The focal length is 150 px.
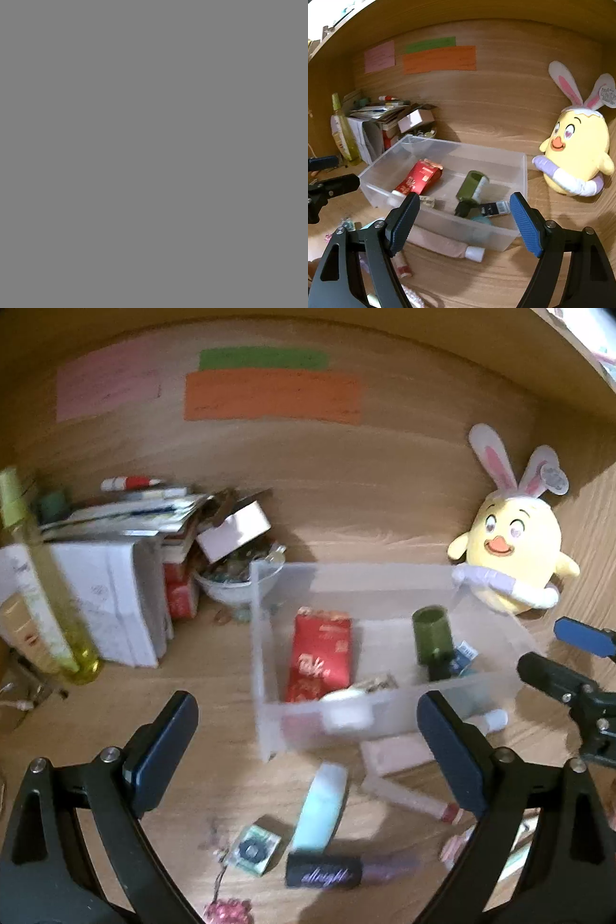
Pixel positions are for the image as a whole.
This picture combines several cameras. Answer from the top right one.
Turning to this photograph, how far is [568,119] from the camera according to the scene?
0.208m

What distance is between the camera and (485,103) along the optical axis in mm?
340

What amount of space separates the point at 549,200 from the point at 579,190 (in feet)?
0.270

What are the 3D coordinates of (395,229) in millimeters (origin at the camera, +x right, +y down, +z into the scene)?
(-37, 42, 68)

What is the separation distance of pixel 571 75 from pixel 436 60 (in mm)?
318

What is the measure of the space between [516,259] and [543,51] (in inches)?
15.63

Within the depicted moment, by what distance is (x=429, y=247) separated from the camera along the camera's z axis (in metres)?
0.173

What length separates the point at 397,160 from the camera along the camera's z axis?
290 millimetres

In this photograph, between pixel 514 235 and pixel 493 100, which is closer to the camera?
pixel 514 235

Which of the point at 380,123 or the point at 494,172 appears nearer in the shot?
the point at 494,172

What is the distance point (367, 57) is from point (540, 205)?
0.649 meters

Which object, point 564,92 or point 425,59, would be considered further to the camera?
point 425,59

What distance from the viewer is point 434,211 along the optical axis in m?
0.157

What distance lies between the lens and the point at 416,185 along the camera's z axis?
0.888 feet

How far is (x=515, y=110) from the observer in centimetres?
32.5

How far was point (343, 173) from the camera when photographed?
1.051 ft

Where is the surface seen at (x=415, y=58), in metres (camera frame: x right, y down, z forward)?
(-0.125, -0.257, 0.320)
